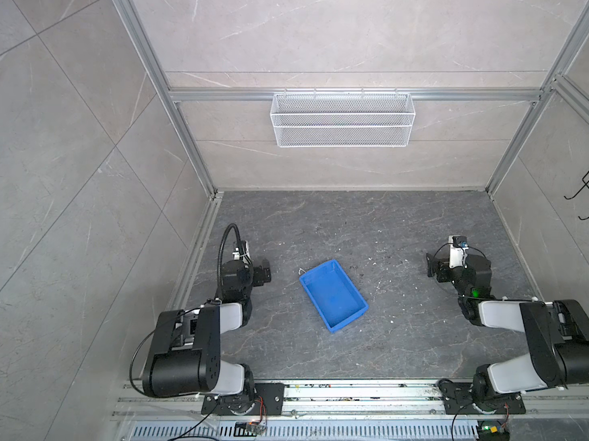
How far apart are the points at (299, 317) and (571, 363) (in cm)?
65.6
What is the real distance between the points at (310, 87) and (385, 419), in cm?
95.4
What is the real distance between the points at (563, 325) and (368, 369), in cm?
48.1
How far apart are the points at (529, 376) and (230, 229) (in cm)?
68.5
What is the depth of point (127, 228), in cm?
77.2
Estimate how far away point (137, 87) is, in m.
0.84
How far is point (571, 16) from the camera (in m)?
0.79
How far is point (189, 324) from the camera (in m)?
0.51
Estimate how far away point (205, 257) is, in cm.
102.9
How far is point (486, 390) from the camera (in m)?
0.66
